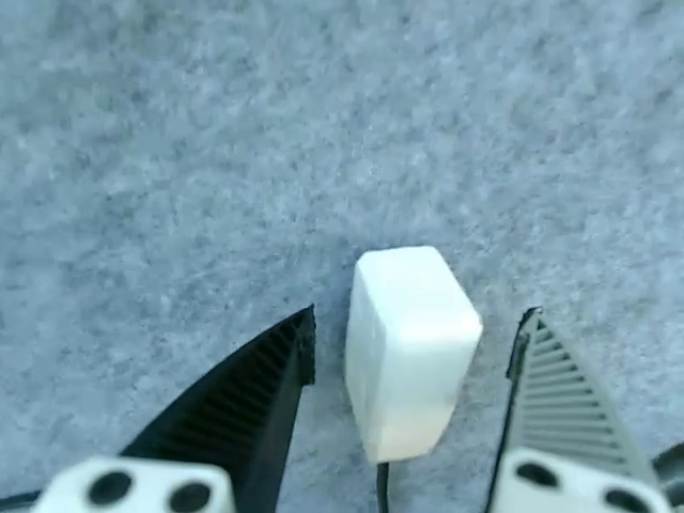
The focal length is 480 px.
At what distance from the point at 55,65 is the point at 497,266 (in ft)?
0.365

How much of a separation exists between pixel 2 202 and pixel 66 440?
0.243ft

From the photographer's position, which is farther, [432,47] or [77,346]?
[77,346]

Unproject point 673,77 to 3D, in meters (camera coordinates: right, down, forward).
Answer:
(0.076, -0.041, 0.110)

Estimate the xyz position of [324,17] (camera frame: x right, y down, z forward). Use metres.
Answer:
(-0.004, -0.048, 0.097)

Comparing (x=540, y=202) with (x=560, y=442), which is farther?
(x=540, y=202)

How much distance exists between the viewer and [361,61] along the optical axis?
3.98 inches

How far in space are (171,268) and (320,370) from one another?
0.051 metres

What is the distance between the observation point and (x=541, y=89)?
10.8 centimetres

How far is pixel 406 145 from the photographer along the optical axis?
11.1 cm

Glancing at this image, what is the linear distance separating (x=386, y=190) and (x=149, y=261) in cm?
6.0

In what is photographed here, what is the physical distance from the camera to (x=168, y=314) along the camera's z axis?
12.5cm

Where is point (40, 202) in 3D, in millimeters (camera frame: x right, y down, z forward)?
(-67, -12, 107)

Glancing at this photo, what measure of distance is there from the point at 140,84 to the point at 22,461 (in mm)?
118

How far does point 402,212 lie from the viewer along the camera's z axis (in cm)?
11.8

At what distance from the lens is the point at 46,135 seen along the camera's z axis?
0.331 feet

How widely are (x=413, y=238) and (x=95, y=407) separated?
10.0cm

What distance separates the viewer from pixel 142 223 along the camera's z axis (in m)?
0.112

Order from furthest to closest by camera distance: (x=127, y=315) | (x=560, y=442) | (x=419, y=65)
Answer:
(x=127, y=315) → (x=419, y=65) → (x=560, y=442)

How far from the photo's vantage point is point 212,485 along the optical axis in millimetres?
72

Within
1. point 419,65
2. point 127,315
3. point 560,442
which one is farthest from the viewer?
point 127,315

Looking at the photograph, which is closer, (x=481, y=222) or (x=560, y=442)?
(x=560, y=442)

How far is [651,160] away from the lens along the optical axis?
120mm
